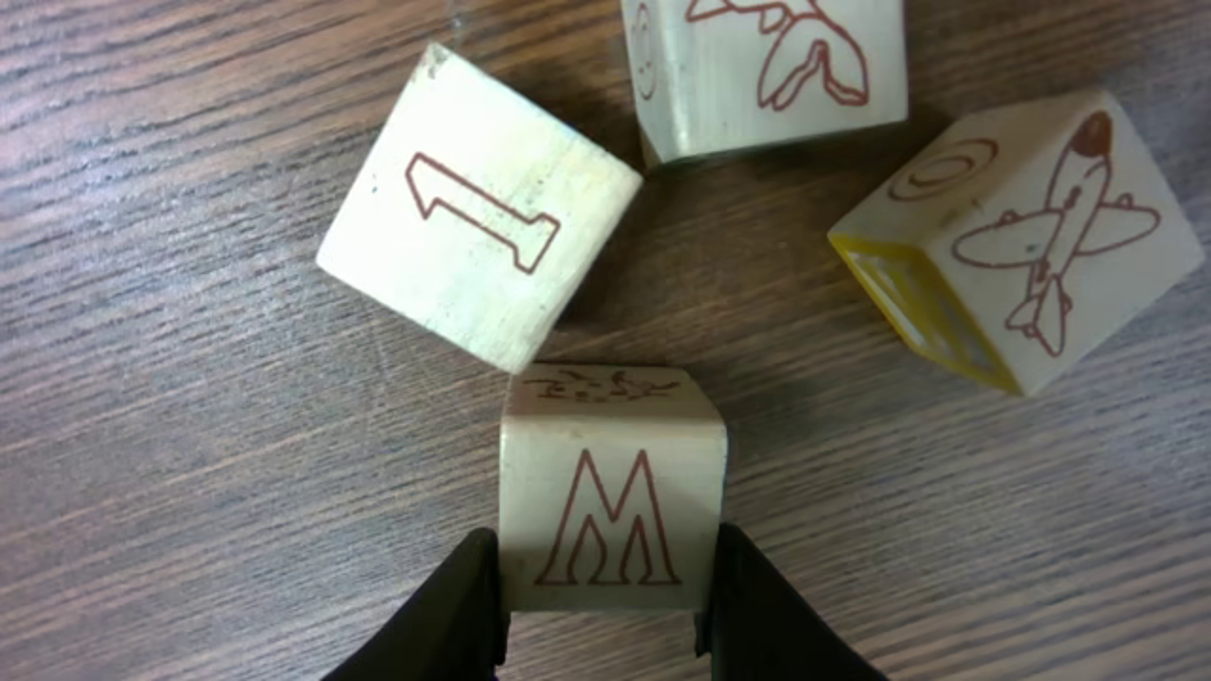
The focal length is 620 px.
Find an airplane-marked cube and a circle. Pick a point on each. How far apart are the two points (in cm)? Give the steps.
Airplane-marked cube: at (1018, 239), depth: about 8.0 cm
Circle: at (965, 157), depth: about 8.9 cm
Gap across the image: about 1.4 cm
Depth gap = 8.9 - 8.0 = 0.9 cm
Total distance = sqrt(gap across the image^2 + depth gap^2) = sqrt(1.4^2 + 0.9^2) = 1.7 cm
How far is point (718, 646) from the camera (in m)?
0.09
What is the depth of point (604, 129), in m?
0.10
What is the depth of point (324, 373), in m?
0.11
